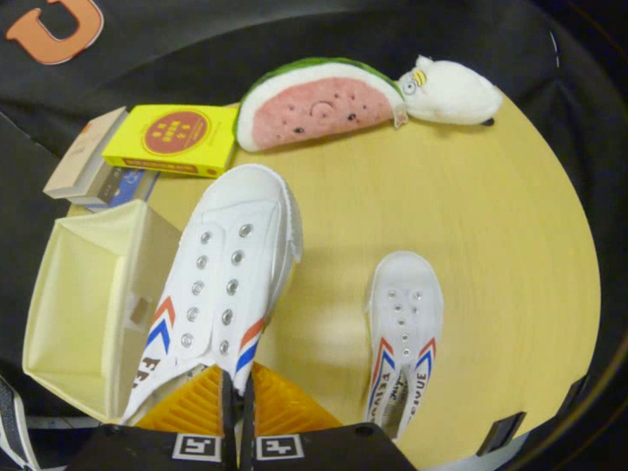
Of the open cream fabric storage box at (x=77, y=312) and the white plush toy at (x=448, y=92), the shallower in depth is the open cream fabric storage box.
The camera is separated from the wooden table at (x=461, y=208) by 0.37 m.
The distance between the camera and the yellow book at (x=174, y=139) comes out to 0.44 m.
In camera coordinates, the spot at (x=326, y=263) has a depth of 0.36 m.
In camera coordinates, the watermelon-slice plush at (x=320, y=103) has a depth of 0.39 m.
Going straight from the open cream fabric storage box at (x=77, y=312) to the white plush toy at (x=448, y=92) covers 0.73 m.
